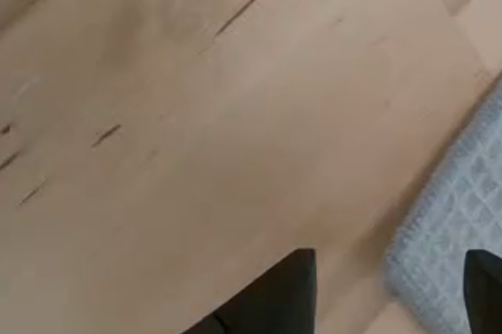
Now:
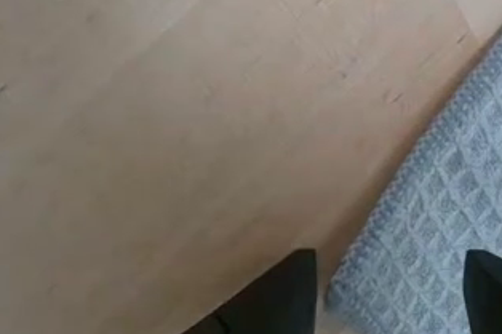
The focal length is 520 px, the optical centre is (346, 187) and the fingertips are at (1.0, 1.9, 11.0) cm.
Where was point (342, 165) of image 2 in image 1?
[388, 169]
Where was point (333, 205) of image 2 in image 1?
[381, 200]
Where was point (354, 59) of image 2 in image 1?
[395, 90]
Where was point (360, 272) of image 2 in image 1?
[406, 250]
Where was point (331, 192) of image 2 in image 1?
[379, 190]
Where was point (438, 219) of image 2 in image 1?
[466, 213]
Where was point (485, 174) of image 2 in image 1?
out of view
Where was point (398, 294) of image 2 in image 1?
[436, 271]
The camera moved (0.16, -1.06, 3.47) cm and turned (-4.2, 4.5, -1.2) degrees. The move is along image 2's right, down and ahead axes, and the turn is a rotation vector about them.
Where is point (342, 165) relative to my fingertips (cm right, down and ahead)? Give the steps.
In image 1: (388, 169)
Lens distortion: small
With the camera's turn undone = (388, 169) rotated by (4.2, -4.5, 1.2) degrees = (348, 131)
Shift in y = 131 - 165 = -34 px
Pixels from centre = 131 - 187 = -56 px
Depth = (focal length * move down - pixels from centre * move ahead) / shift = (520 * (-1.06) - (-56) * 3.47) / (-34) = (-551.2 - (-194.32)) / (-34) = -356.88 / (-34) = 10.5 cm
Right of the camera = (x - centre x) * depth / focal length = (342 - 346) * 10.5 / 520 = -0.1 cm
Down from the camera = (y - centre y) * depth / focal length = (165 - 187) * 10.5 / 520 = -0.4 cm
Offset = (right, down, depth) - fingertips = (-0.1, -0.4, 10.5) - (1.0, 1.9, 11.0) = (-1.1, -2.3, -0.5) cm
Between the fingers? no
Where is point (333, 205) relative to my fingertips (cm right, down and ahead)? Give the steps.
In image 1: (381, 200)
Lens distortion: small
With the camera's turn undone = (381, 200) rotated by (4.2, -4.5, 1.2) degrees = (340, 162)
Shift in y = 162 - 205 = -43 px
Pixels from centre = 162 - 187 = -25 px
Depth = (focal length * move down - pixels from centre * move ahead) / shift = (520 * (-1.06) - (-25) * 3.47) / (-43) = (-551.2 - (-86.75)) / (-43) = -464.45 / (-43) = 10.8 cm
Right of the camera = (x - centre x) * depth / focal length = (333 - 346) * 10.8 / 520 = -0.3 cm
Down from the camera = (y - centre y) * depth / focal length = (205 - 187) * 10.8 / 520 = 0.4 cm
Offset = (right, down, depth) - fingertips = (-0.3, 0.4, 10.8) - (1.0, 1.9, 11.0) = (-1.3, -1.5, -0.2) cm
Between the fingers? maybe
